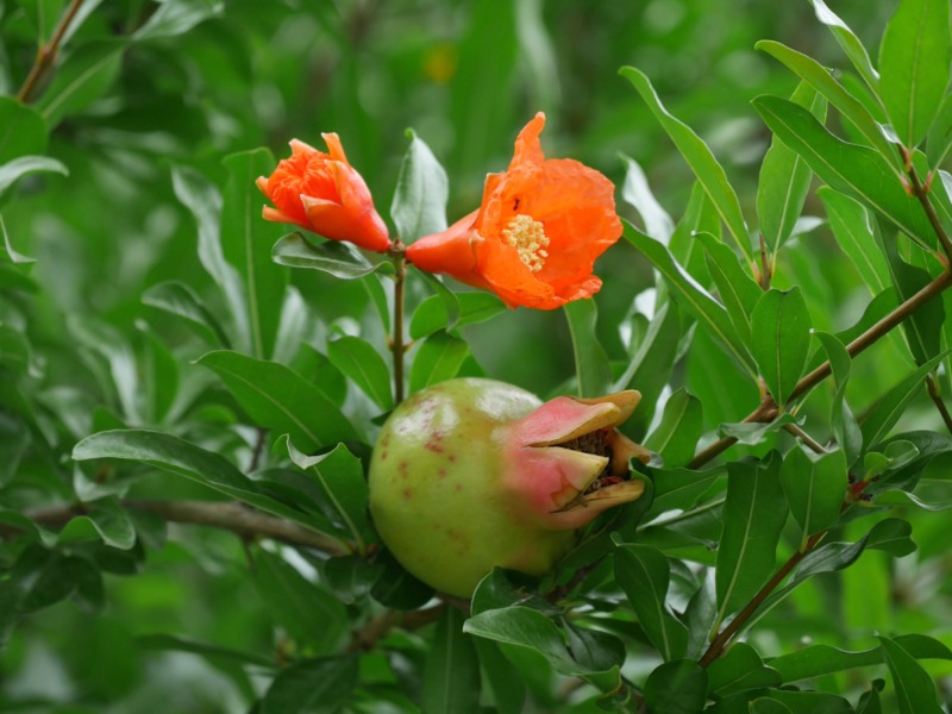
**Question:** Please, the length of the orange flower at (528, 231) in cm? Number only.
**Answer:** 5.3

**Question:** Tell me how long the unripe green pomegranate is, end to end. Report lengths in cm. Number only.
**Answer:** 6.9

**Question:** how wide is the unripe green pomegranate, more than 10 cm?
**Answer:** Nope.

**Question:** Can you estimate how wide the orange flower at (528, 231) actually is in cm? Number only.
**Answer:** 3.6

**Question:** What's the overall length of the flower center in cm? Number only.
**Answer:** 1.5

